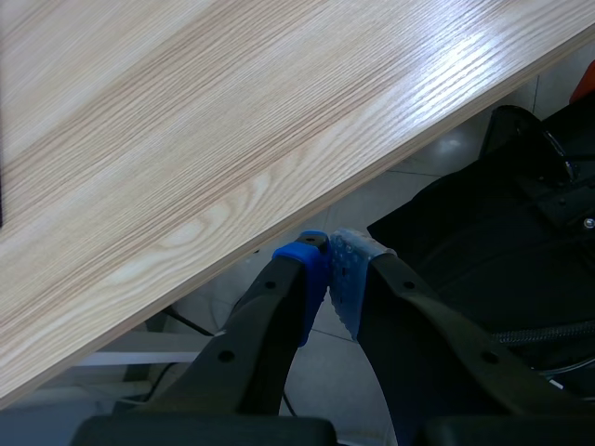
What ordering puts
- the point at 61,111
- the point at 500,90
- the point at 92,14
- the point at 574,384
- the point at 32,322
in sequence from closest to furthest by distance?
the point at 500,90, the point at 32,322, the point at 574,384, the point at 61,111, the point at 92,14

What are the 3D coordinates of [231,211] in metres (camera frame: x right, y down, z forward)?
(-0.043, -0.012, 0.230)

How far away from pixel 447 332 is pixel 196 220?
0.19m

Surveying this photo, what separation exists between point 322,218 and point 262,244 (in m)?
0.77

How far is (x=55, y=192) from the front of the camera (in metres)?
0.30

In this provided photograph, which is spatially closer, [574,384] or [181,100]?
[181,100]

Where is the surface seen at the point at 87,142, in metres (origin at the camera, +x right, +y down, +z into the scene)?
(-0.177, -0.073, 0.302)

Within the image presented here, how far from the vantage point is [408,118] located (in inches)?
8.01

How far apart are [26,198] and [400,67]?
0.32 meters

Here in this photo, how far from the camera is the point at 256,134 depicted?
0.786 ft

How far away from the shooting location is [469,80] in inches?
7.74

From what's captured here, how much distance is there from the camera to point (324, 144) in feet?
0.72

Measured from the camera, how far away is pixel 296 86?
0.784ft

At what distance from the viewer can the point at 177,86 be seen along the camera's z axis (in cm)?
28.1

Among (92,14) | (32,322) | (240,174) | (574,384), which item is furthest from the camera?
(92,14)

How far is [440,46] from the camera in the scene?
209 mm

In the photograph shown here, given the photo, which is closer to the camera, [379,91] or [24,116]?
[379,91]

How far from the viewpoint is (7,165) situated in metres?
0.34

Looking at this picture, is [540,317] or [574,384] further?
[540,317]

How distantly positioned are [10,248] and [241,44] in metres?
0.25

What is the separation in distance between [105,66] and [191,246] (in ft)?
0.69

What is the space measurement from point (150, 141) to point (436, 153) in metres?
0.80

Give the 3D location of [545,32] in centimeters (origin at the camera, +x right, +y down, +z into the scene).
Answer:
(12.8, -10.3, 18.9)
